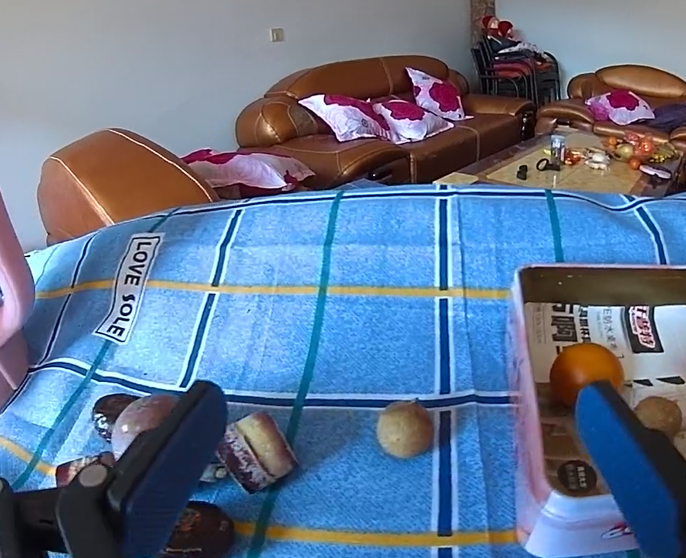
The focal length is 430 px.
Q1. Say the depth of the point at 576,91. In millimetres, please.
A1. 3034 mm

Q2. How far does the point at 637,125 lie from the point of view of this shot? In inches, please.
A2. 95.6 in

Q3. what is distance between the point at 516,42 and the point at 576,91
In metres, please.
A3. 0.743 m

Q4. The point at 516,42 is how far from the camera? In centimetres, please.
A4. 323.6 cm

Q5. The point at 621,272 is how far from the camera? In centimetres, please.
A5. 20.9 cm

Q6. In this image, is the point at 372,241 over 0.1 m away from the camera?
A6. yes

